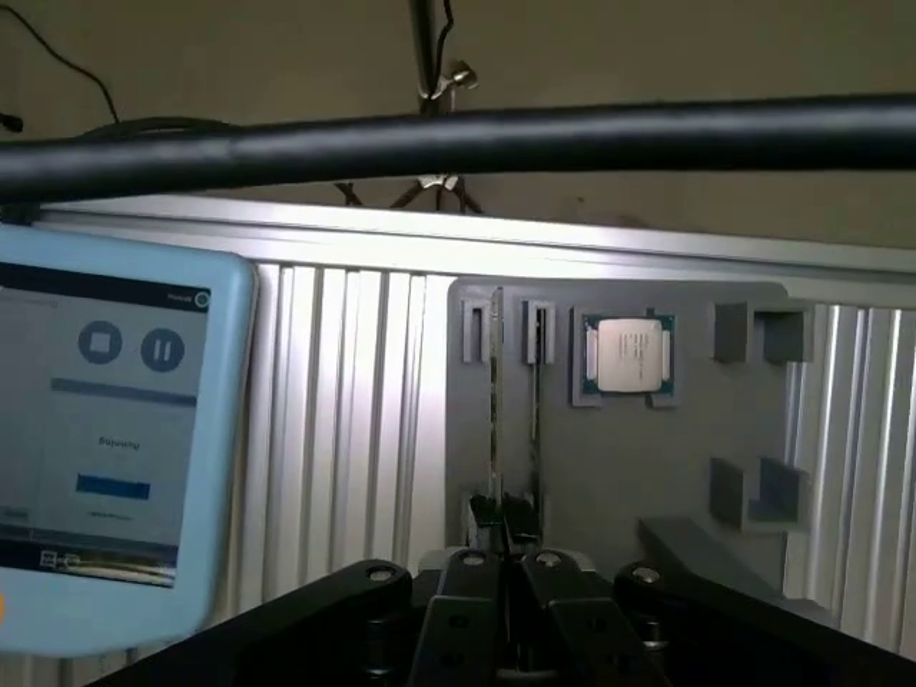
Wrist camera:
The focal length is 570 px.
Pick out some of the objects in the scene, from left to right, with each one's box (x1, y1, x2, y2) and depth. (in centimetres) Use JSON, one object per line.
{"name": "light blue tablet", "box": [0, 226, 256, 656], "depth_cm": 30.5}
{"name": "metal tripod stand", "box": [335, 0, 484, 215], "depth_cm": 51.4}
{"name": "silver CPU chip", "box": [587, 319, 671, 394], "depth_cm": 32.7}

